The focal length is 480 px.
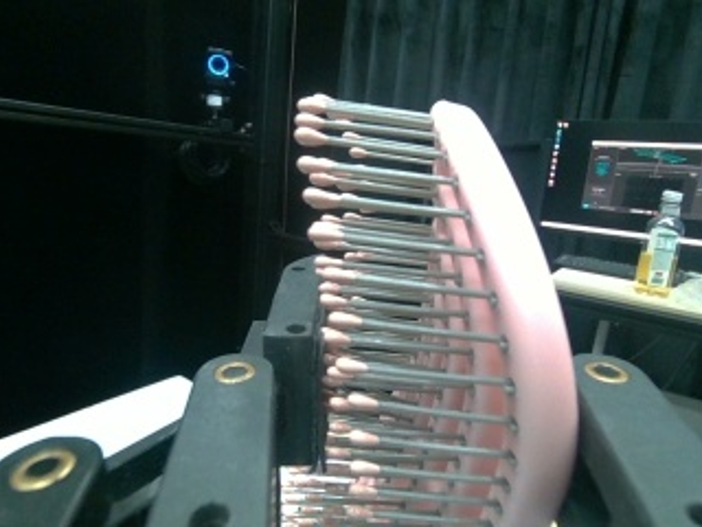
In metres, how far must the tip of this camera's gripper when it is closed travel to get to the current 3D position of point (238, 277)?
1.515

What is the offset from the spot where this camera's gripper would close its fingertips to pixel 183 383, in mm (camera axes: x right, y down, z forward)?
(-236, 153, 529)

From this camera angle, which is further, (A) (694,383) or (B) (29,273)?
(A) (694,383)

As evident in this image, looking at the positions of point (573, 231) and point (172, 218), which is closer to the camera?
point (172, 218)

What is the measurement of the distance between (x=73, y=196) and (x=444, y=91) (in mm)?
1556

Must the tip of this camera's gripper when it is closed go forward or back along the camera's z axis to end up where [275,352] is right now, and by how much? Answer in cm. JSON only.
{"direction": "back", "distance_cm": 3.2}

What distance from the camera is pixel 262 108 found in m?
1.400

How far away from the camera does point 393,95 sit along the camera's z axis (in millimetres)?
2228

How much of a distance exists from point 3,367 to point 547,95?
197.3 cm

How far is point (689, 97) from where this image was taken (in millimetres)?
1625

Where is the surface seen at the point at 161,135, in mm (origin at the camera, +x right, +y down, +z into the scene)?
(-484, -328, 1211)

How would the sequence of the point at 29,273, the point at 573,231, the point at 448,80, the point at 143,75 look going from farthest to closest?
the point at 448,80 > the point at 573,231 > the point at 143,75 > the point at 29,273

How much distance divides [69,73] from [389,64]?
58.47 inches

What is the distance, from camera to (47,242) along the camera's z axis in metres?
1.115

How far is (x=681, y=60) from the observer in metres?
1.630

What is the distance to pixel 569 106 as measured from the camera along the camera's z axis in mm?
1828

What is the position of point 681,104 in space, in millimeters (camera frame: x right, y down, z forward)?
(1138, -548, 1635)

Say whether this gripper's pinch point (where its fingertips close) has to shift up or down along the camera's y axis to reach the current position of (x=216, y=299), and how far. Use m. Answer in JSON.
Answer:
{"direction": "down", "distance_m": 0.108}

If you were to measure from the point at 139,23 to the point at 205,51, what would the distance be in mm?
188

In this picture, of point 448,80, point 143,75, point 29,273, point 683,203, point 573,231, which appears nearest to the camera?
point 29,273

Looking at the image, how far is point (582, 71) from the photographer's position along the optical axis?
1787mm

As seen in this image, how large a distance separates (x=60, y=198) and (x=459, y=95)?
5.238ft

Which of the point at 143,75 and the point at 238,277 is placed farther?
the point at 238,277

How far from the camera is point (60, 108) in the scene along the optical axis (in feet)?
3.387

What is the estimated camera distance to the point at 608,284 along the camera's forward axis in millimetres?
1208

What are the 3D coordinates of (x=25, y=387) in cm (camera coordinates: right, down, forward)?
(-79.0, 30.1, 114.1)

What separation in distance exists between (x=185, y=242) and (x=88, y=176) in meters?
0.329
